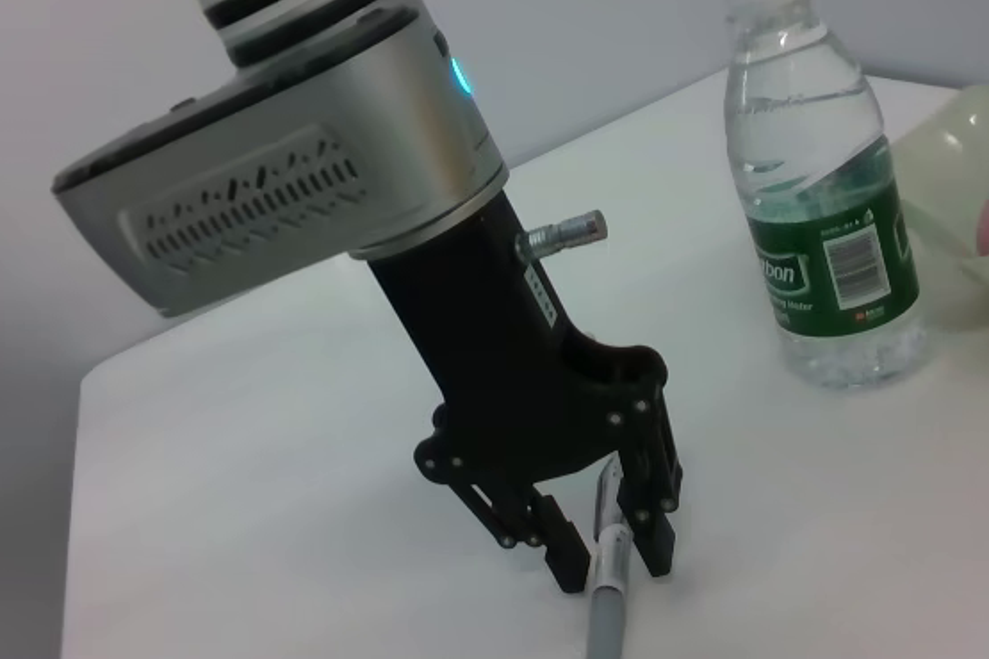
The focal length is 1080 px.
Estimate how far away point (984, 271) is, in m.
0.41
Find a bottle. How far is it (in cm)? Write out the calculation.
Position in the image: (818, 198)
Opposite edges: (736, 190), (890, 146)
Span in the image = √((890 - 736)² + (190 - 146)²) = 160 px
Real span ≈ 5.9 cm
Depth = focal length × real span / span in the image = 1080 × 5.9 / 160 = 39.8 cm
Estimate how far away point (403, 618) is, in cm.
42.2
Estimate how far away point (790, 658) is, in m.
0.34
